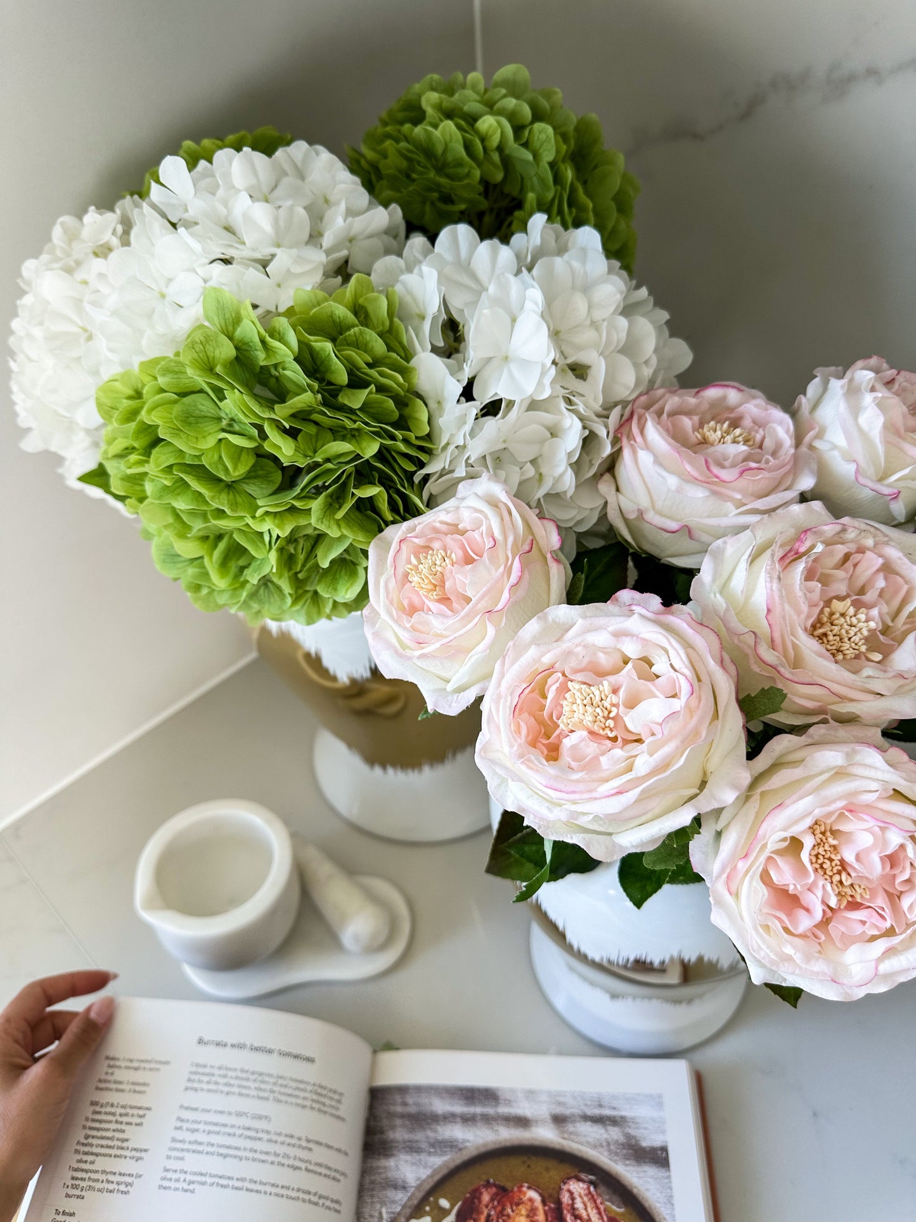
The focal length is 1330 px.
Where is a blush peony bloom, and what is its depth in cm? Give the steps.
Location: (613, 725)
Endpoints: (477, 756), (733, 695)
Span in pixels = sqrt((733 - 477)^2 + (756 - 695)^2) = 263 px
Physical span ≈ 10.3 cm
Distance = focal length * physical span / span in pixels = 1330 * 10.3 / 263 = 52.1 cm
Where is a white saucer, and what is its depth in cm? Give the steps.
Location: (314, 952)
Endpoints: (204, 991), (412, 918)
Span in pixels = sqrt((412 - 204)^2 + (991 - 918)^2) = 220 px
Physical span ≈ 13.7 cm
Distance = focal length * physical span / span in pixels = 1330 * 13.7 / 220 = 82.8 cm
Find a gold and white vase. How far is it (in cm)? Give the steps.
Location: (380, 738)
Endpoints: (280, 623), (463, 834)
Span in pixels = sqrt((463 - 280)^2 + (834 - 623)^2) = 279 px
Physical span ≈ 17.5 cm
Distance = focal length * physical span / span in pixels = 1330 * 17.5 / 279 = 83.4 cm
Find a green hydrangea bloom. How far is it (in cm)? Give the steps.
Location: (272, 450)
Endpoints: (182, 585), (390, 291)
Span in pixels = sqrt((390 - 182)^2 + (585 - 291)^2) = 360 px
Physical span ≈ 16.9 cm
Distance = focal length * physical span / span in pixels = 1330 * 16.9 / 360 = 62.4 cm
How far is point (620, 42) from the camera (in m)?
0.801
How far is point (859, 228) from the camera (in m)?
0.754
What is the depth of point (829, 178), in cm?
75.5
